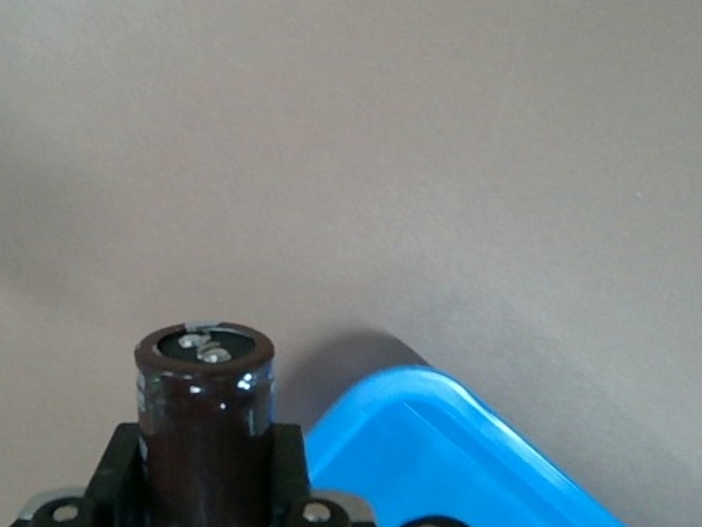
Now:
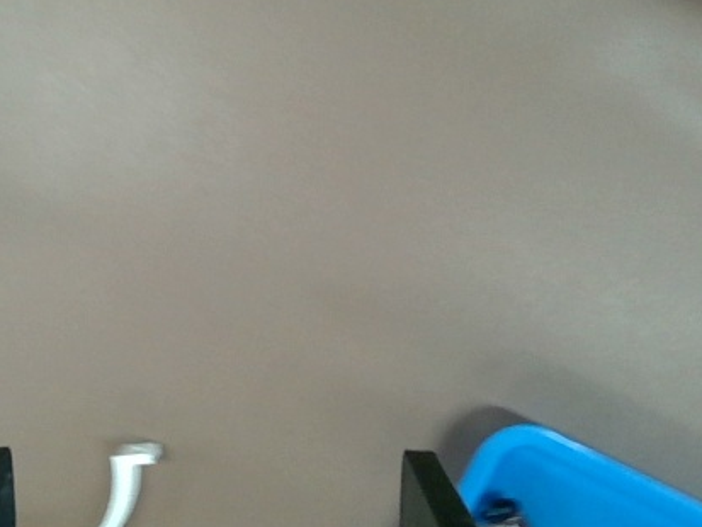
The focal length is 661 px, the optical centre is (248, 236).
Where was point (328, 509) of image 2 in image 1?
[86, 435]
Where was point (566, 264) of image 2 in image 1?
[555, 140]
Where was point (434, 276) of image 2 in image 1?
[352, 101]
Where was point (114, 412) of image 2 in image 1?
out of view
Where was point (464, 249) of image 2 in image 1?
[412, 70]
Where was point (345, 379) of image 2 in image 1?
[165, 234]
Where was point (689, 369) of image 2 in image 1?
[672, 344]
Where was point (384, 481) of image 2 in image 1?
hidden
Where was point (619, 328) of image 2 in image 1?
[598, 260]
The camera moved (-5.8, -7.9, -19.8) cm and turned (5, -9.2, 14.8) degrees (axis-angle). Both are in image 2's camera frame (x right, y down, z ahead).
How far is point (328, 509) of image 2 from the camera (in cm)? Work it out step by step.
In image 1: (86, 435)
Lens distortion: small
Without the rotation = (86, 435) rotated by (-5, 9.2, -14.8) degrees = (254, 517)
Disparity in x = 254 - 328 = -74 px
Pixels from centre = 254 - 248 = 6 px
Depth = (focal length × move right - pixels from centre × move ahead) / disparity = (661 × (-5.8) - 6 × (-19.8)) / (-74) = (-3833.8 - (-118.8)) / (-74) = -3715 / (-74) = 50.2 cm
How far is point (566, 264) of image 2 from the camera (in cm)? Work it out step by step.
In image 1: (555, 140)
Lens distortion: small
Without the rotation = (555, 140) rotated by (-5, 9.2, -14.8) degrees = (657, 97)
Disparity in y = 97 - 264 = -167 px
Pixels from centre = 97 - 236 = -139 px
Depth = (focal length × move down - pixels from centre × move ahead) / disparity = (661 × (-7.9) - (-139) × (-19.8)) / (-167) = (-5221.9 - 2752.2) / (-167) = -7974.1 / (-167) = 47.7 cm
